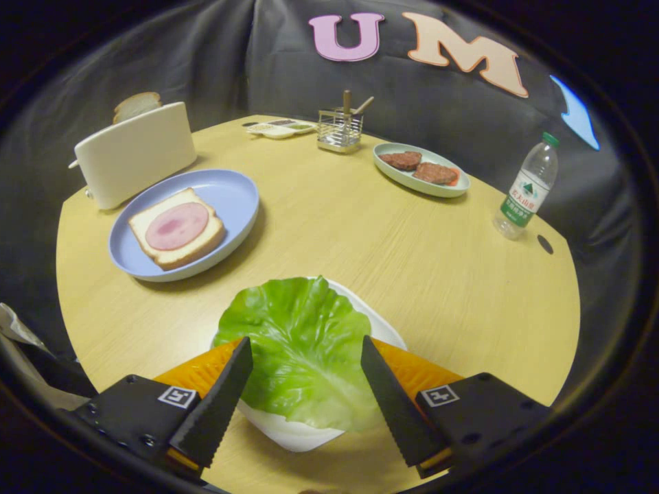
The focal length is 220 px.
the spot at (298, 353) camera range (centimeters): 14
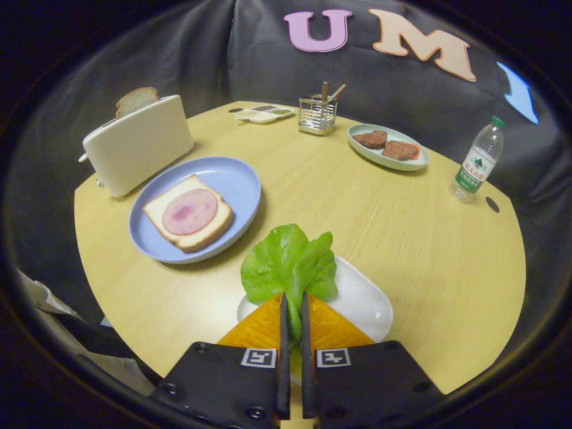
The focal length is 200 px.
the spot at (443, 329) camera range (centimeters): 14
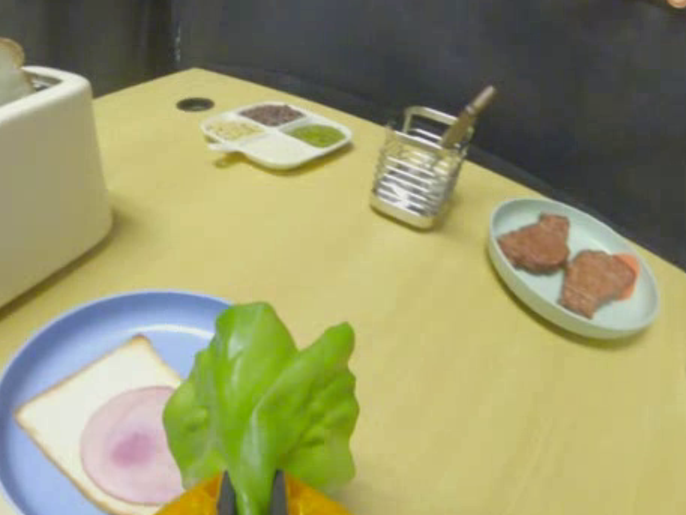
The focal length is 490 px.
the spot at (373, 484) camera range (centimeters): 28
